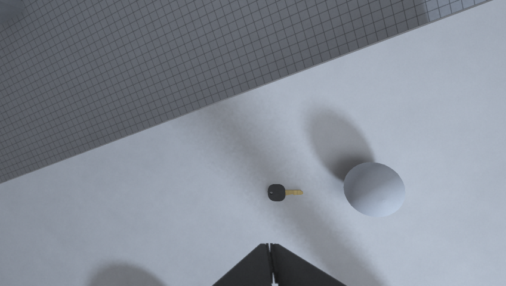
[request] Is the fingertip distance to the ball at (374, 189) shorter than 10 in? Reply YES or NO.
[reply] YES
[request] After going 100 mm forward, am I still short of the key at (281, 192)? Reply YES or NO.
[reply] YES
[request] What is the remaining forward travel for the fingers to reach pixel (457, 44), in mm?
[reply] 101 mm
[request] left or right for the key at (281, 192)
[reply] right
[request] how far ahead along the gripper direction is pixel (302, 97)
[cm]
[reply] 13.5 cm
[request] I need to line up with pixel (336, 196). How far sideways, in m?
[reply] 0.095 m right
